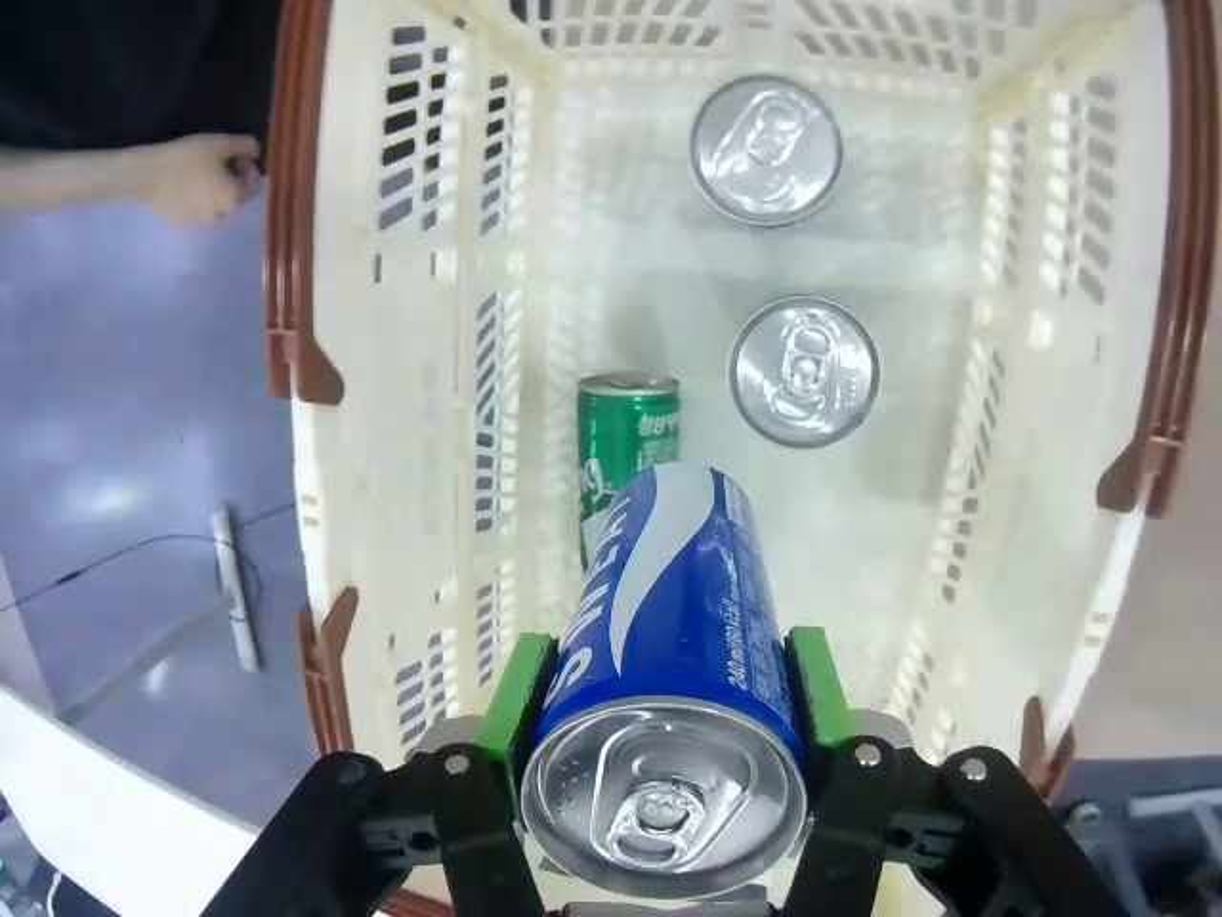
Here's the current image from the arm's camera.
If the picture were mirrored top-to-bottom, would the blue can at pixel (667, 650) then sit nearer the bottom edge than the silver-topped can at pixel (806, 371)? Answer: no
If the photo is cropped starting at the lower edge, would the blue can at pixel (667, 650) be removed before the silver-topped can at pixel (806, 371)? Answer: yes
